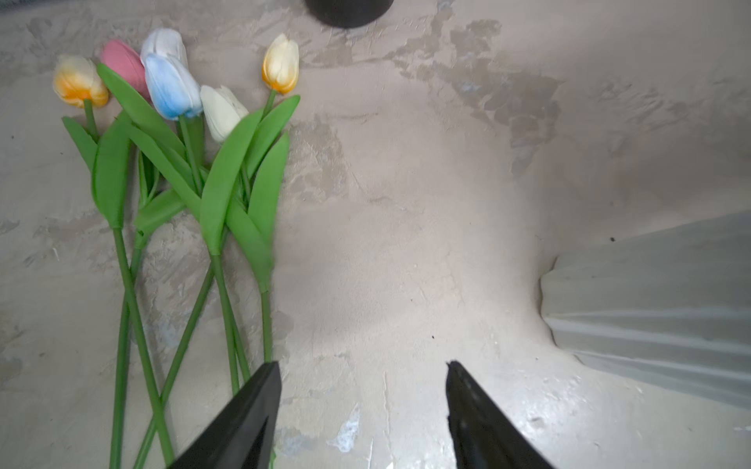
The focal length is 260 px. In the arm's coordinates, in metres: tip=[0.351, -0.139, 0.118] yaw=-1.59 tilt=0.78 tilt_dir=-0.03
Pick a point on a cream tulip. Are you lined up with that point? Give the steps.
Cream tulip: at (225, 110)
Going straight down, the gripper lands at: (356, 346)
Error right in the image ≈ -0.099 m
Error up in the image ≈ 0.160 m
Image right, in the arm's axes = (cos(yaw), sin(yaw)) = (cos(-1.59), sin(-1.59)) = (-0.019, -1.000)
Image up, in the arm's axes = (-sin(yaw), cos(yaw)) = (1.000, -0.019)
Move = error right * image right + error up * image up = -0.099 * (-0.019, -1.000) + 0.160 * (1.000, -0.019) = (0.162, 0.096) m
New position = tip + move = (0.351, -0.139) + (0.162, 0.096) = (0.513, -0.043) m
Distance to move = sqrt(0.162^2 + 0.096^2) = 0.188 m
Lined up (within 0.02 m)? 0.188 >= 0.02, so no
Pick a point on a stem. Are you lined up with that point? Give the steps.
Stem: at (168, 453)
Going straight down, the gripper lands at: (356, 346)
Error right in the image ≈ -0.123 m
Error up in the image ≈ -0.060 m
Image right, in the arm's axes = (cos(yaw), sin(yaw)) = (cos(-1.59), sin(-1.59)) = (-0.019, -1.000)
Image up, in the arm's axes = (-sin(yaw), cos(yaw)) = (1.000, -0.019)
Move = error right * image right + error up * image up = -0.123 * (-0.019, -1.000) + (-0.060) * (1.000, -0.019) = (-0.058, 0.124) m
New position = tip + move = (0.351, -0.139) + (-0.058, 0.124) = (0.293, -0.015) m
Distance to move = sqrt((-0.058)^2 + 0.124^2) = 0.137 m
Lined up (within 0.02 m)? 0.137 >= 0.02, so no
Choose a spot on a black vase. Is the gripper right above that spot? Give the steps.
Black vase: at (356, 15)
Going straight down, the gripper lands at: (356, 346)
Error right in the image ≈ 0.000 m
Error up in the image ≈ 0.288 m
Image right, in the arm's axes = (cos(yaw), sin(yaw)) = (cos(-1.59), sin(-1.59)) = (-0.019, -1.000)
Image up, in the arm's axes = (-sin(yaw), cos(yaw)) = (1.000, -0.019)
Move = error right * image right + error up * image up = 0.000 * (-0.019, -1.000) + 0.288 * (1.000, -0.019) = (0.288, -0.005) m
New position = tip + move = (0.351, -0.139) + (0.288, -0.005) = (0.639, -0.144) m
Distance to move = sqrt(0.288^2 + (-0.005)^2) = 0.288 m
Lined up (within 0.02 m)? 0.288 >= 0.02, so no
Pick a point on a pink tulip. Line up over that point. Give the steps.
Pink tulip: at (118, 56)
Going straight down, the gripper lands at: (356, 346)
Error right in the image ≈ -0.199 m
Error up in the image ≈ 0.215 m
Image right, in the arm's axes = (cos(yaw), sin(yaw)) = (cos(-1.59), sin(-1.59)) = (-0.019, -1.000)
Image up, in the arm's axes = (-sin(yaw), cos(yaw)) = (1.000, -0.019)
Move = error right * image right + error up * image up = -0.199 * (-0.019, -1.000) + 0.215 * (1.000, -0.019) = (0.219, 0.195) m
New position = tip + move = (0.351, -0.139) + (0.219, 0.195) = (0.570, 0.056) m
Distance to move = sqrt(0.219^2 + 0.195^2) = 0.293 m
Lined up before the move (within 0.02 m)? 0.293 >= 0.02, so no
